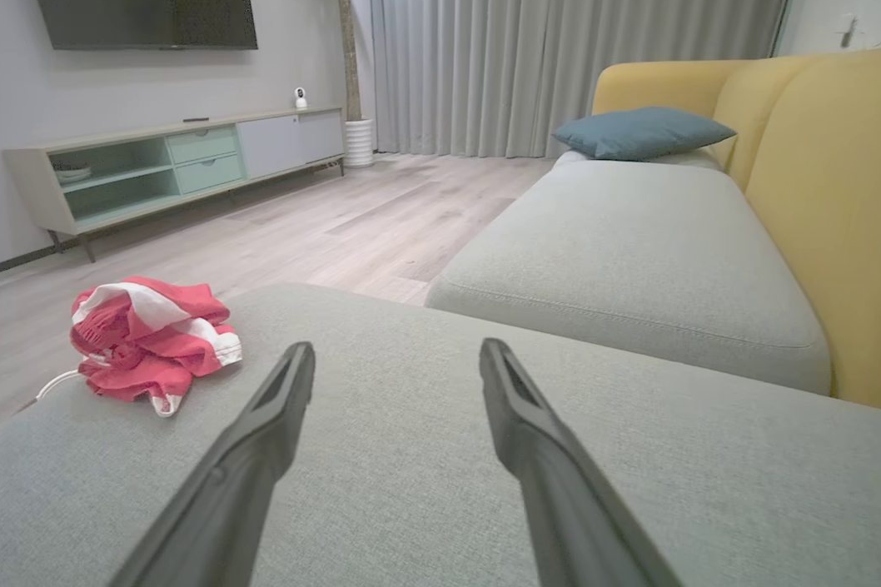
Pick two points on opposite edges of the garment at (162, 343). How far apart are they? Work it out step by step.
True size ≈ 16.8 cm
Opposite edges: (79, 366), (228, 325)
Size in pixels = √((228 - 79)² + (366 - 325)²) = 155 px
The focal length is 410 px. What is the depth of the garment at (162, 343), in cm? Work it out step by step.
Distance = focal length · true size / size in pixels = 410 · 16.8 / 155 = 44.4 cm
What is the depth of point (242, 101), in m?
2.716
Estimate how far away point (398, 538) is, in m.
0.259
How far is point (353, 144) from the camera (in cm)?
338.1
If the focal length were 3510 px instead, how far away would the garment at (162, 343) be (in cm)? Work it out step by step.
Distance = focal length · true size / size in pixels = 3510 · 16.8 / 155 = 380.4 cm
